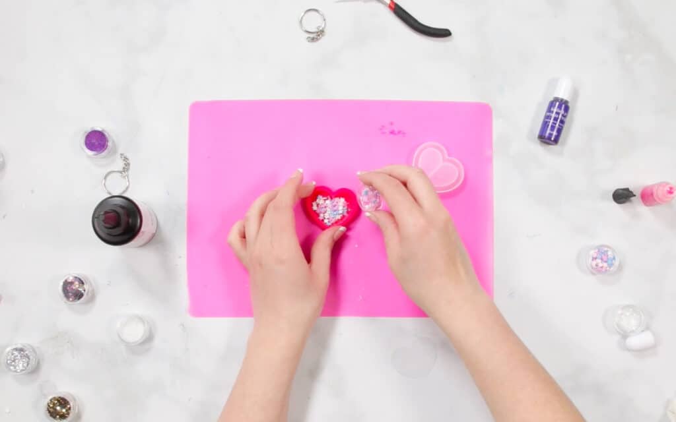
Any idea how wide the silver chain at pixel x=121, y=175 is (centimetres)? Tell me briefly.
About 2.1 centimeters across.

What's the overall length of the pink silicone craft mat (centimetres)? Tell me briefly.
I'd guess 29.0 centimeters.

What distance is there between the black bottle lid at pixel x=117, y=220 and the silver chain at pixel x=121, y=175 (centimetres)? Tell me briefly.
approx 8.3 centimeters

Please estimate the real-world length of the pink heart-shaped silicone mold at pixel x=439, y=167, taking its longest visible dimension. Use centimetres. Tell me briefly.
5.3 centimeters or so.

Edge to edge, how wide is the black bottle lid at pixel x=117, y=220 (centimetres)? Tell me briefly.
Looks like 4.4 centimeters.

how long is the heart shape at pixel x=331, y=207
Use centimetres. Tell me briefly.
Roughly 5.5 centimeters.

